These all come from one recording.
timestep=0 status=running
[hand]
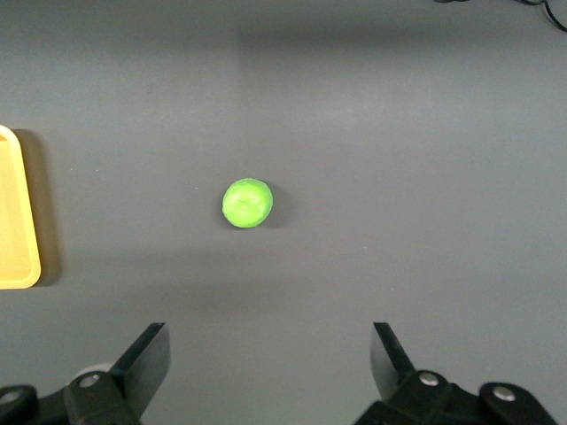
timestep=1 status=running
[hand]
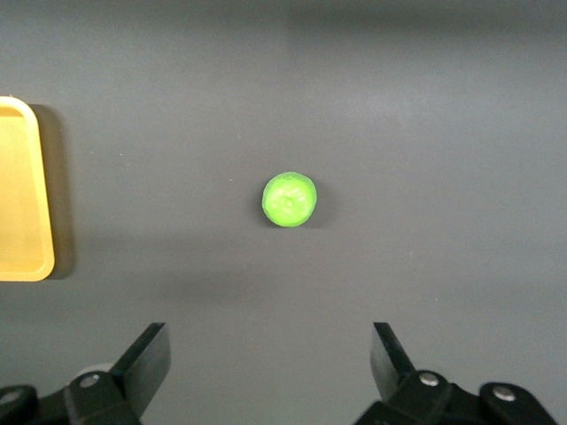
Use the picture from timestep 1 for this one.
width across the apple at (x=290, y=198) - 7.3 cm
